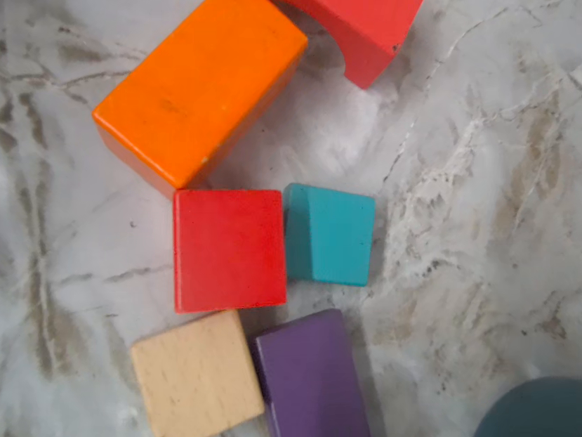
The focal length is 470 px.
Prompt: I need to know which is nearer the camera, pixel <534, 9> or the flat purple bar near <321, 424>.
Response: the flat purple bar near <321, 424>

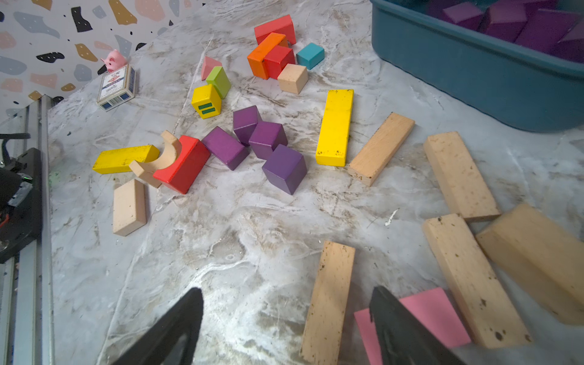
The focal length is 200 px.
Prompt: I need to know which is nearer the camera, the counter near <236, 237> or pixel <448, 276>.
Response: pixel <448, 276>

